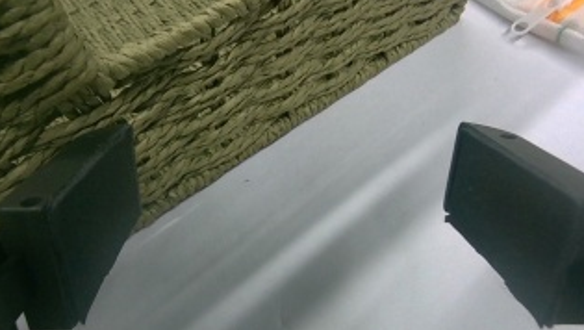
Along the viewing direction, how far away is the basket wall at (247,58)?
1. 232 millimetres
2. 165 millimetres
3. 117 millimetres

3

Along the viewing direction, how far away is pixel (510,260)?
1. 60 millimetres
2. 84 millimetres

2

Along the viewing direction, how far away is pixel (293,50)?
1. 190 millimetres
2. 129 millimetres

2

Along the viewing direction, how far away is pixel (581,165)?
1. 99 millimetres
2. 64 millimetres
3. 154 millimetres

3

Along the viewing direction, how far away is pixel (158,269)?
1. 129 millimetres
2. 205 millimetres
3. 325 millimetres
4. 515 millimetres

1

